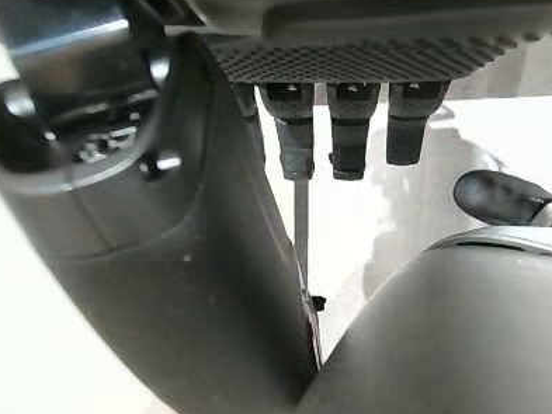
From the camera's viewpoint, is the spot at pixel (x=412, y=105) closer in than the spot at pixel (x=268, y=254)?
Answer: no
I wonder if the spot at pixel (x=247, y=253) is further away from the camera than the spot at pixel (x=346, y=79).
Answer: no
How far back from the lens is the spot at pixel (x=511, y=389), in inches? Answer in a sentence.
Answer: The camera sees the spot at pixel (x=511, y=389) at a depth of 2.6 in.
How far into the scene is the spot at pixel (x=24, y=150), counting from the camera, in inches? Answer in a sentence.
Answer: Looking through the camera, the spot at pixel (x=24, y=150) is about 2.2 in away.
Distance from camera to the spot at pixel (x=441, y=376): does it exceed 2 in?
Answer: yes
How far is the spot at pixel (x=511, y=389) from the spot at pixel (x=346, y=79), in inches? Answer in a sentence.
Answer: Going straight from the spot at pixel (x=511, y=389) to the spot at pixel (x=346, y=79) covers 2.8 in.
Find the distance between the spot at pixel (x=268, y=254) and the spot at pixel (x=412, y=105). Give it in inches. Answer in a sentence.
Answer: The straight-line distance between the spot at pixel (x=268, y=254) and the spot at pixel (x=412, y=105) is 4.0 in.
